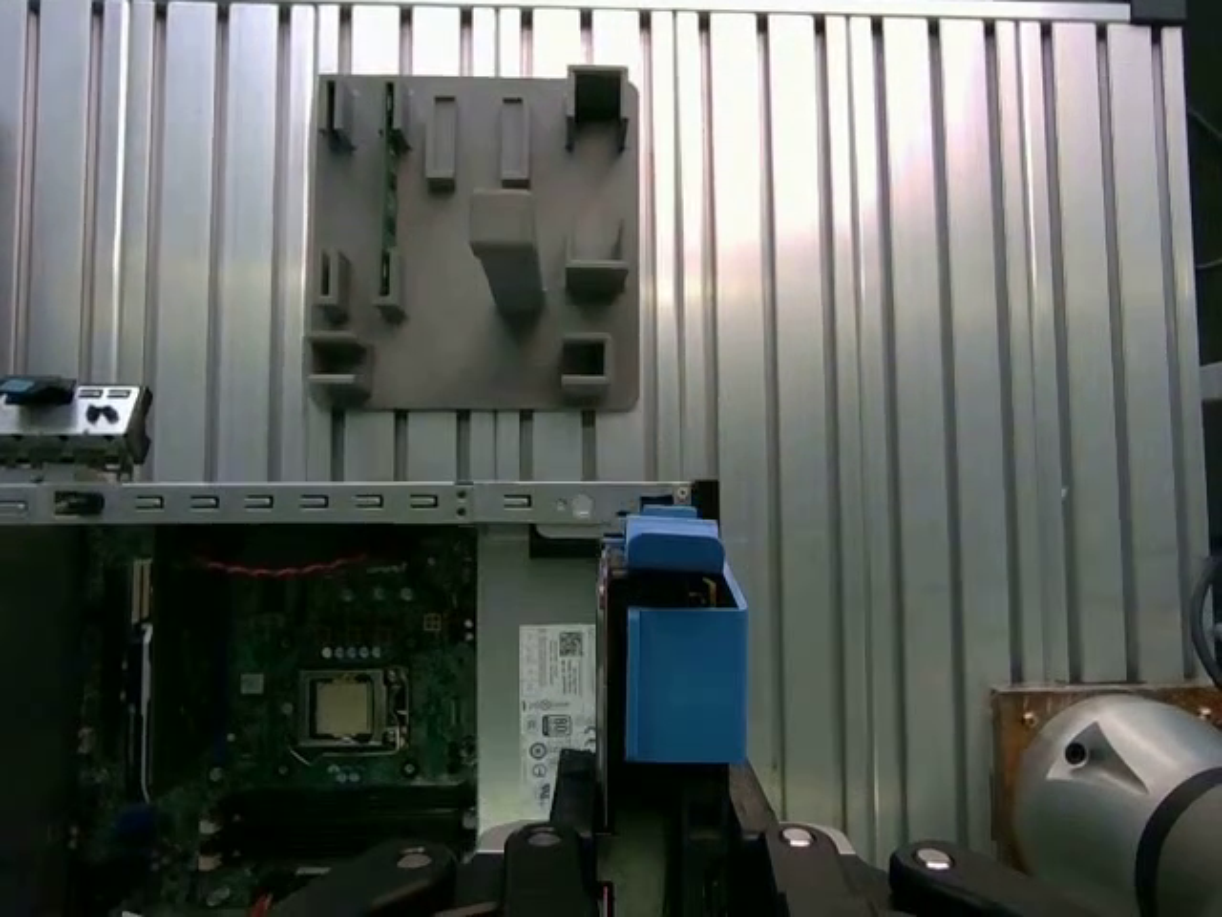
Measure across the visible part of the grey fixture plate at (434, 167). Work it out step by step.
Actual size ≈ 21.3 cm
Edges: (473, 79), (473, 407)
Size in the image = 407 - 79 = 328 px
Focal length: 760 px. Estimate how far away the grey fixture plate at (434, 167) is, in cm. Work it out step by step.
Depth = focal length × actual size / size in the image = 760 × 21.3 / 328 = 49.4 cm
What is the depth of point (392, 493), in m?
0.305
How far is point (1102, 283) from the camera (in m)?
0.508
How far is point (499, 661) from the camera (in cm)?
31.8
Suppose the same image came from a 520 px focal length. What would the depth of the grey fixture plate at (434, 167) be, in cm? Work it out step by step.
Depth = focal length × actual size / size in the image = 520 × 21.3 / 328 = 33.8 cm
